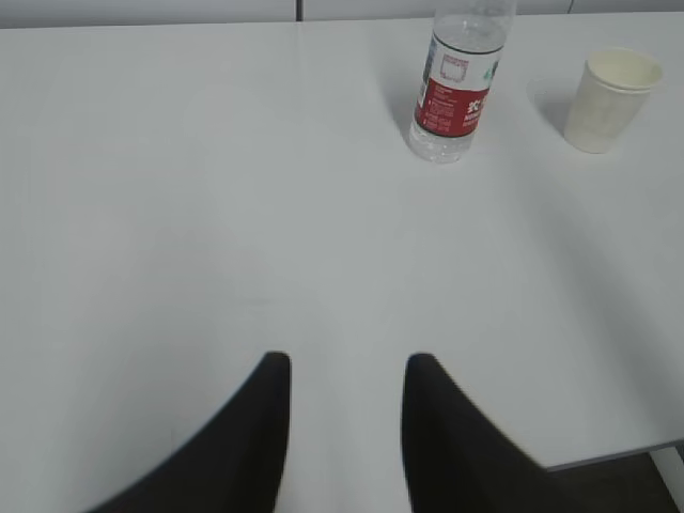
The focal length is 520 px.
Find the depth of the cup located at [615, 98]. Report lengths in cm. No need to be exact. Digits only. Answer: 48
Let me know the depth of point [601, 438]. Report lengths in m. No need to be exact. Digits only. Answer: 0.34
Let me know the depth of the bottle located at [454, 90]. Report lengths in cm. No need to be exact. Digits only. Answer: 44
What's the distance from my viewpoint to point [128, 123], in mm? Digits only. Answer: 509
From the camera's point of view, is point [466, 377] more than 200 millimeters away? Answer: yes
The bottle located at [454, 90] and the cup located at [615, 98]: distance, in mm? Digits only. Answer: 155
